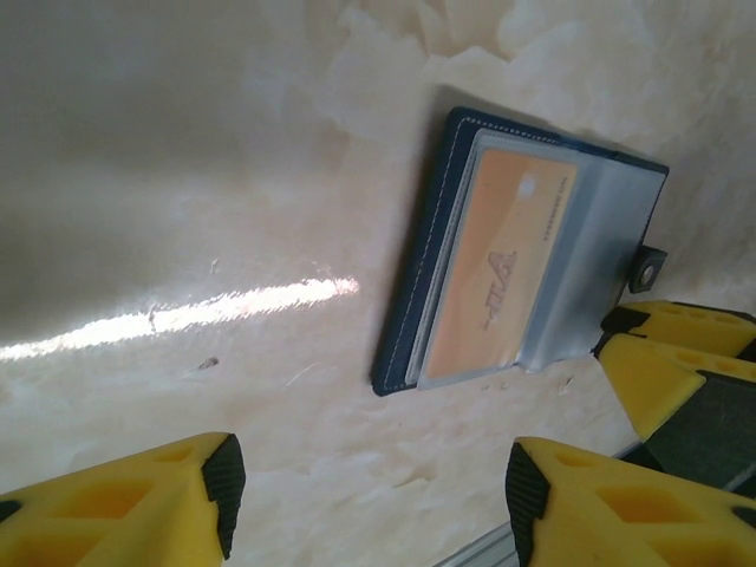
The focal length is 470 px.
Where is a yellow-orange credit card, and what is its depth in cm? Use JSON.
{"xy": [517, 197], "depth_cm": 16.5}
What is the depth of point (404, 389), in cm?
17.9
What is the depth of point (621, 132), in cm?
20.1
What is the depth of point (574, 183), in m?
0.181
